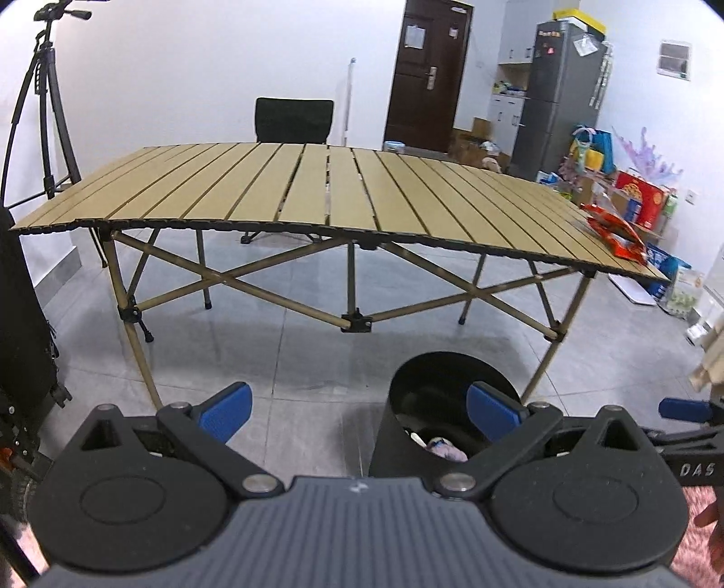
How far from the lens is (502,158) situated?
11.140ft

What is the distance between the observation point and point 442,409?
2.069ft

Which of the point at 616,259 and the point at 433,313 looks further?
the point at 433,313

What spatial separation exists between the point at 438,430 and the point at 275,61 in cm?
198.5

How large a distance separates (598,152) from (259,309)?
2.737 meters

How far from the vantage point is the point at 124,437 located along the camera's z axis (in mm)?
65

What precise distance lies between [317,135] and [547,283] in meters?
1.277

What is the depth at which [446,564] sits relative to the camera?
3.8cm

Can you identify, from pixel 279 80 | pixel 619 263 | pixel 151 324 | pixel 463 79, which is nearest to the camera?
pixel 619 263

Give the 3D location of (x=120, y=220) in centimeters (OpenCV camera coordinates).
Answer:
(-30.7, -10.5, 34.2)

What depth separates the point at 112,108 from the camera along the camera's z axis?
1506 millimetres

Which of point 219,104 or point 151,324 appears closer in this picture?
point 151,324

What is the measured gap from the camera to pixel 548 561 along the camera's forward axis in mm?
35

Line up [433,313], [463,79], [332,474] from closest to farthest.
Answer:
[332,474] < [433,313] < [463,79]

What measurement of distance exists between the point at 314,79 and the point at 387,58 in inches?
17.48

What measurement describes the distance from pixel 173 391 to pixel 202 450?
0.791 metres

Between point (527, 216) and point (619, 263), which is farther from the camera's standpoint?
point (527, 216)

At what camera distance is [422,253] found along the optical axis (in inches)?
58.14

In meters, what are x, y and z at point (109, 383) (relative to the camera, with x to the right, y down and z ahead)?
(-0.652, 0.211, 0.678)

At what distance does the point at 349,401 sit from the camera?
784 millimetres

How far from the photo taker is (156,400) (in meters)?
0.608

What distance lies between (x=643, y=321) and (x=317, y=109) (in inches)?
76.10

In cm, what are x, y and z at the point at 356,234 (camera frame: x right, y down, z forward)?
(-0.5, -7.6, 37.5)
